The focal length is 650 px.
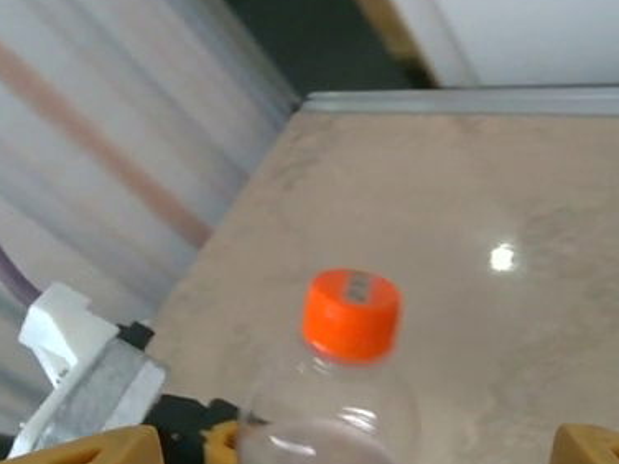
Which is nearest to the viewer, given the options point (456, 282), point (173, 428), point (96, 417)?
point (96, 417)

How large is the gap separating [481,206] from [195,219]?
467 millimetres

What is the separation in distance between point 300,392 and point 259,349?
520 millimetres

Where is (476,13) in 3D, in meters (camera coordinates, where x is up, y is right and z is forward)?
(0.264, 0.203, 0.769)

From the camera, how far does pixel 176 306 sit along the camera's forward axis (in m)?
0.863

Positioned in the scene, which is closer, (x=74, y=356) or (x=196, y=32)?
(x=74, y=356)

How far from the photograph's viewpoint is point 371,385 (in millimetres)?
211

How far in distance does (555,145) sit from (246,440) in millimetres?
536

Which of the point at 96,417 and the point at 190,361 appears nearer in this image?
the point at 96,417

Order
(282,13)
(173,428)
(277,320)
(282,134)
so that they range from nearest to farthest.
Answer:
(173,428), (277,320), (282,134), (282,13)

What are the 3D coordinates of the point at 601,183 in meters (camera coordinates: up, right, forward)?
(0.046, 0.275, 0.591)

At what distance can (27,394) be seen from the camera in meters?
0.846

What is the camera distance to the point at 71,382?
20.2 centimetres

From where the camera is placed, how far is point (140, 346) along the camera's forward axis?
22.3cm

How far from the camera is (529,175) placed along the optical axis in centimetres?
65.1

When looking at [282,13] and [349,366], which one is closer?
[349,366]

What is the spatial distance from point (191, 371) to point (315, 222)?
0.228m

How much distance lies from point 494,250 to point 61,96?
1.835 ft

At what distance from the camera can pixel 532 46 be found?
76.2 cm

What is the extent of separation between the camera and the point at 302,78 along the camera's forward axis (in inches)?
108.67

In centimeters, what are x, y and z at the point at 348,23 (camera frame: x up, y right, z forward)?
(91.5, 17.2, 282.6)

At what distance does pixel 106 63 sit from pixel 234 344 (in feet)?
1.316

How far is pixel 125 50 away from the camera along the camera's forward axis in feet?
2.835
